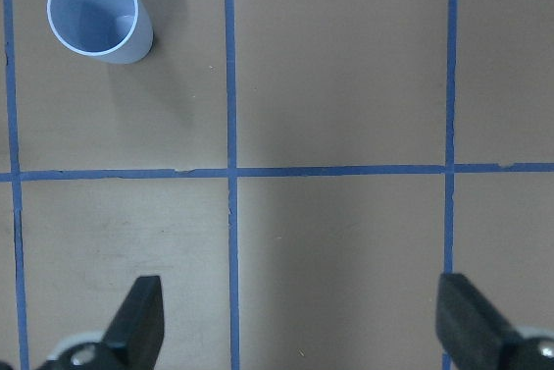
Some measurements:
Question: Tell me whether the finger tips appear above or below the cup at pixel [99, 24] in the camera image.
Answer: The finger tips appear below the cup at pixel [99, 24] in the camera image.

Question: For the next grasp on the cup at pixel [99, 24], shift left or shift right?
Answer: Left, judging by the image.

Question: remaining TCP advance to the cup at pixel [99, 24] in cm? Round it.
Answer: Around 35 centimeters forward.

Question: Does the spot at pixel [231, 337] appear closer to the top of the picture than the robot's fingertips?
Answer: No.

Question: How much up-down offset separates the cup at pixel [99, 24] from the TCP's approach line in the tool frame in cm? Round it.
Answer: A correction of 13 centimeters up.

